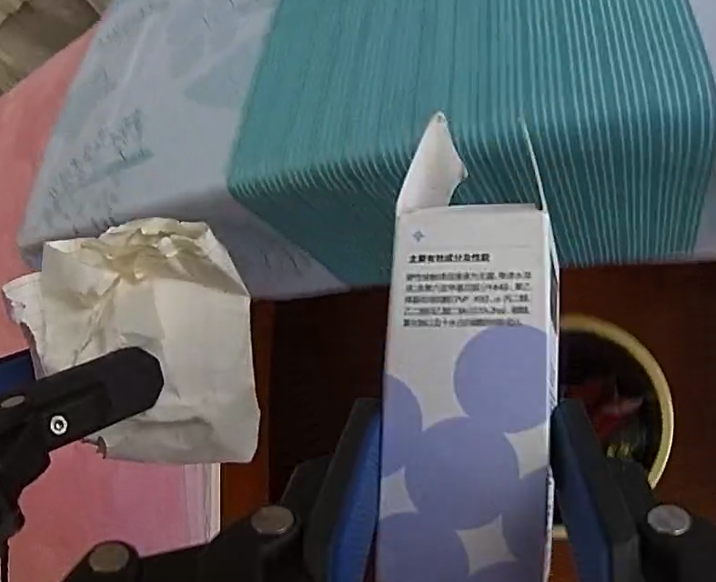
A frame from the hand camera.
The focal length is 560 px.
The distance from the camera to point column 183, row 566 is seventy-six millimetres.
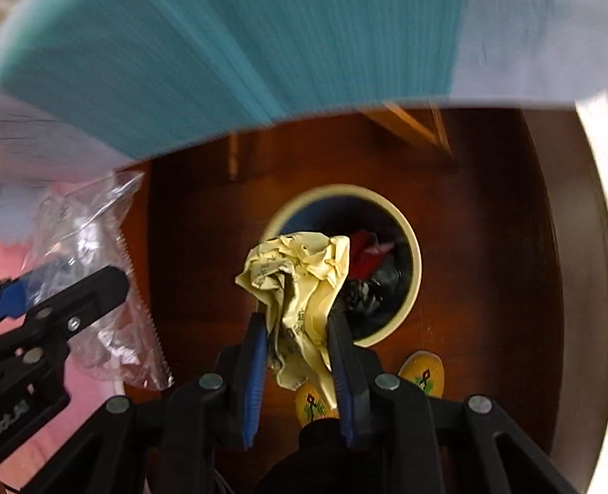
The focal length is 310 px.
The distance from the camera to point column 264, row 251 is one hundred twenty-three millimetres.
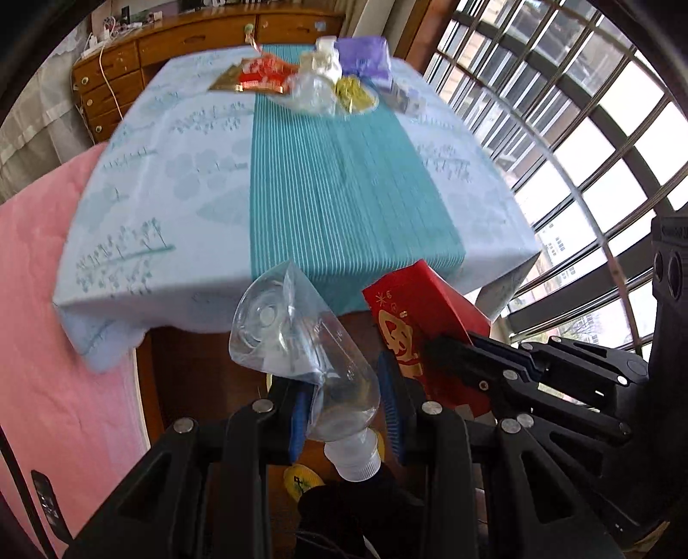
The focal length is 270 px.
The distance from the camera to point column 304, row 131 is two hundred ninety-six millimetres.
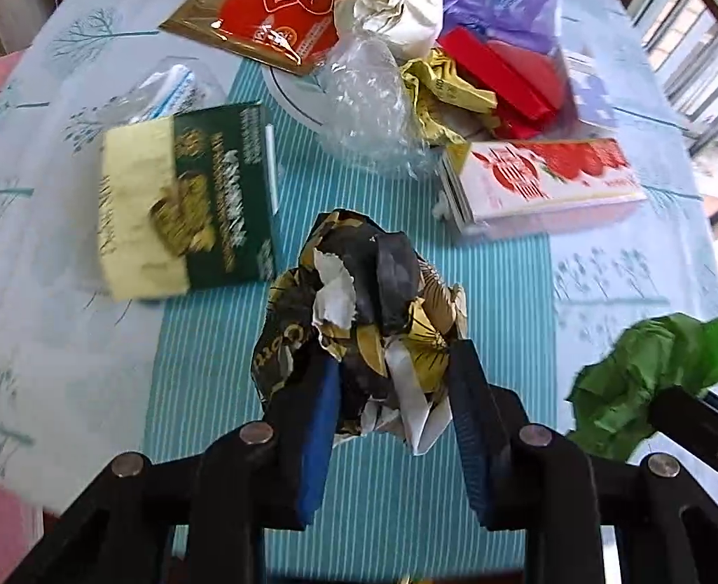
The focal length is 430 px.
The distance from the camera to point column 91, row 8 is two hundred ninety-two millimetres.
